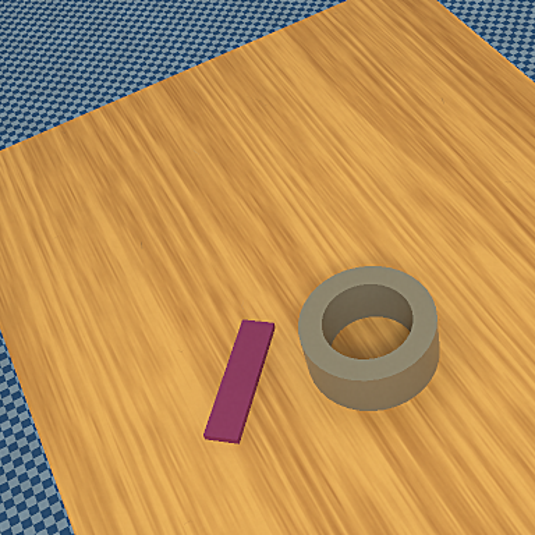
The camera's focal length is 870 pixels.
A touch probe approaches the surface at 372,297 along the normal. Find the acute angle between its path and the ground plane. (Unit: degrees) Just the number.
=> 0
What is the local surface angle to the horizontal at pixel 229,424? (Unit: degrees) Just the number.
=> 0
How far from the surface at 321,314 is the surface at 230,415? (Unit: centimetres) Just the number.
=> 11.3
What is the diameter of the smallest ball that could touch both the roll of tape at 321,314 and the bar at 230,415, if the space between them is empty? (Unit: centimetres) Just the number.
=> 3.5
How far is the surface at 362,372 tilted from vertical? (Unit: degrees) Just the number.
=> 89
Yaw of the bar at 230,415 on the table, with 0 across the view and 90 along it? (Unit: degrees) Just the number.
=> 75
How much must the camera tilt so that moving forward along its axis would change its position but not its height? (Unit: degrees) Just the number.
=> 49
